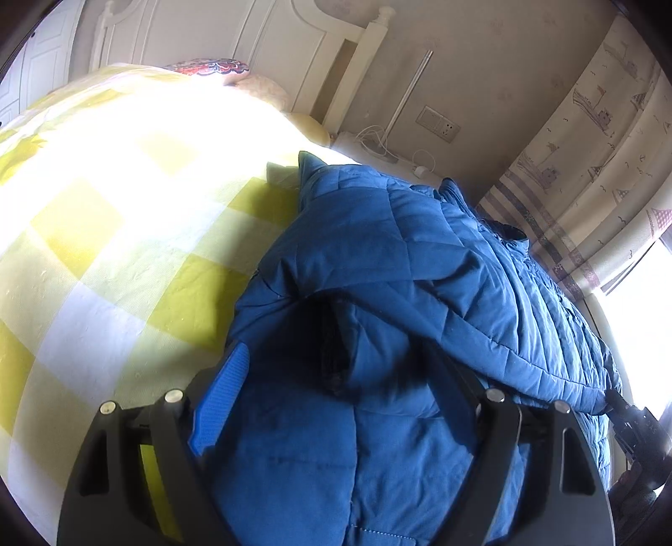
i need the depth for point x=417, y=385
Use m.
I'd say 0.107 m.
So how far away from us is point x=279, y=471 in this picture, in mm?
82 mm, roughly.
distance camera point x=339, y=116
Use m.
Looks like 0.855 m.
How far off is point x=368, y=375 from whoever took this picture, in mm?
The camera is 106 mm from point x=368, y=375.
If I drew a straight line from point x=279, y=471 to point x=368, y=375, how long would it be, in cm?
Best guess: 5.7 cm.
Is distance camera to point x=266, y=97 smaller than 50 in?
yes
